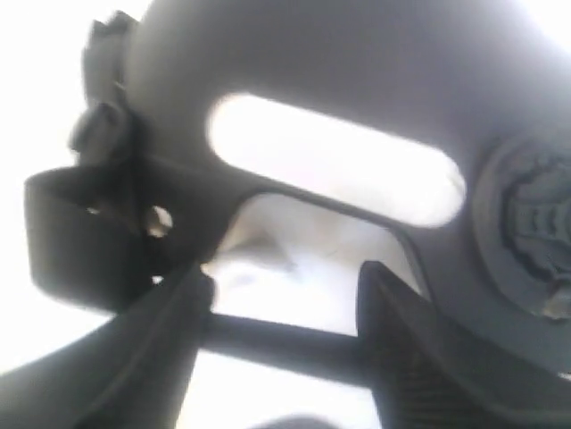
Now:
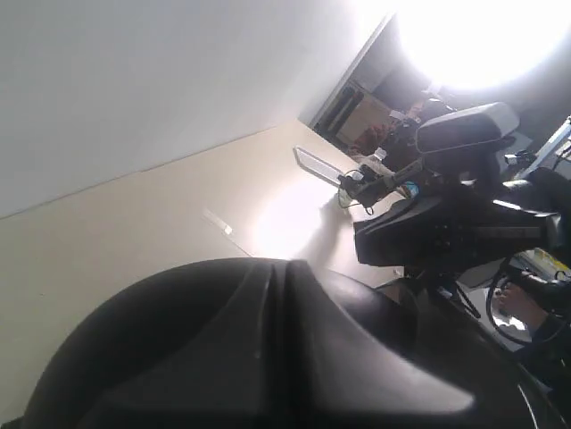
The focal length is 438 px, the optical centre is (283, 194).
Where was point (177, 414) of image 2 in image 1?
on the gripper
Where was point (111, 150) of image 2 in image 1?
out of view
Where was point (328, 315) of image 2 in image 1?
on the gripper
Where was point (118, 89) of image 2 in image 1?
out of view
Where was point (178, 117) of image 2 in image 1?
out of view
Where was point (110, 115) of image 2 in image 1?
out of view
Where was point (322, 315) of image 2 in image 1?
on the gripper
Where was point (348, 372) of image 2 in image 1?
on the gripper
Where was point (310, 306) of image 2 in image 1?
on the gripper
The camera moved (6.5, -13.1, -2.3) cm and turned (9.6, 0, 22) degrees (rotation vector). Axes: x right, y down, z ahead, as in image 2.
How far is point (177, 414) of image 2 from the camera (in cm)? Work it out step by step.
Same point in image 1: it moves with the camera, so can't triangulate
Depth ≈ 5.0 cm
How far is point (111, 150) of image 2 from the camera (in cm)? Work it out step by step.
Same point in image 1: out of view, so can't triangulate
Depth ≈ 73.1 cm
